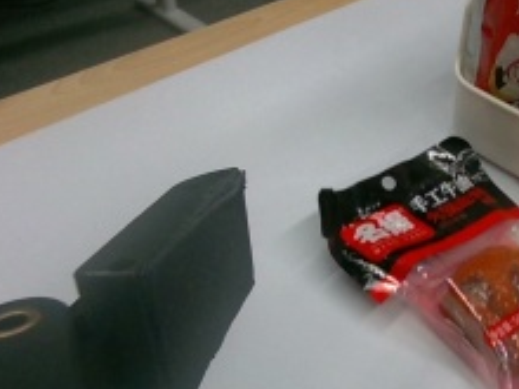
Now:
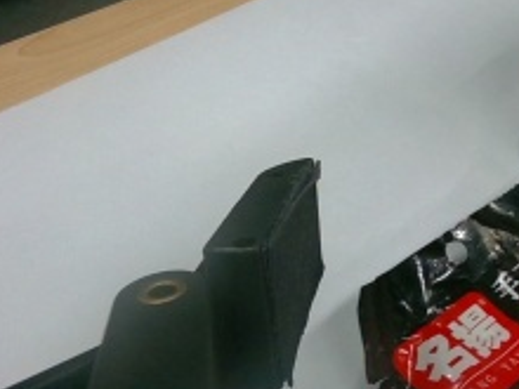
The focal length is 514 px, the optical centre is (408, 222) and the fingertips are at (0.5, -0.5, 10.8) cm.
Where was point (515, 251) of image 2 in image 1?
[427, 185]
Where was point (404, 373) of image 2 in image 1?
[345, 238]
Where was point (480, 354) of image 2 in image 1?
[393, 233]
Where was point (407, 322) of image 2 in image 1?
[351, 216]
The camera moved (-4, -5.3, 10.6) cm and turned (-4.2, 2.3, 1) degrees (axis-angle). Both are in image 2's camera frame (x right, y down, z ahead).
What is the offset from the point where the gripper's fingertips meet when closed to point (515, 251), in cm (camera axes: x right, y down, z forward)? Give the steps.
In image 1: (427, 185)
Lens distortion: small
Corrected for the turn = (427, 185) rotated by (4.2, -2.3, -1) degrees = (405, 147)
Disparity in x = 405 - 515 = -110 px
Pixels from centre = 405 - 408 = -3 px
Depth = (focal length * move right - pixels from centre * move ahead) / disparity = (514 * (-4) - (-3) * 10.6) / (-110) = (-2056 - (-31.8)) / (-110) = -2024.2 / (-110) = 18.4 cm
Right of the camera = (x - centre x) * depth / focal length = (515 - 408) * 18.4 / 514 = 3.8 cm
Down from the camera = (y - centre y) * depth / focal length = (251 - 222) * 18.4 / 514 = 1.0 cm
Offset = (right, down, depth) - fingertips = (3.8, 1.0, 18.4) - (0.5, -0.5, 10.8) = (3.3, 1.5, 7.6) cm
Would the fingertips close on that exact spot? no
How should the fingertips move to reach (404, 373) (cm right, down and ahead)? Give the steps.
In image 1: (345, 238)
Lens distortion: small
Corrected for the turn = (345, 238) rotated by (4.2, -2.3, -1) degrees = (324, 202)
Disparity in y = 202 - 373 = -171 px
Pixels from centre = 202 - 222 = -20 px
Depth = (focal length * move down - pixels from centre * move ahead) / disparity = (514 * (-5.3) - (-20) * 10.6) / (-171) = (-2724.2 - (-212)) / (-171) = -2512.2 / (-171) = 14.7 cm
Right of the camera = (x - centre x) * depth / focal length = (404 - 408) * 14.7 / 514 = -0.1 cm
Down from the camera = (y - centre y) * depth / focal length = (373 - 222) * 14.7 / 514 = 4.3 cm
Offset = (right, down, depth) - fingertips = (-0.1, 4.3, 14.7) - (0.5, -0.5, 10.8) = (-0.6, 4.8, 3.9) cm
Would the fingertips close on that exact spot? no
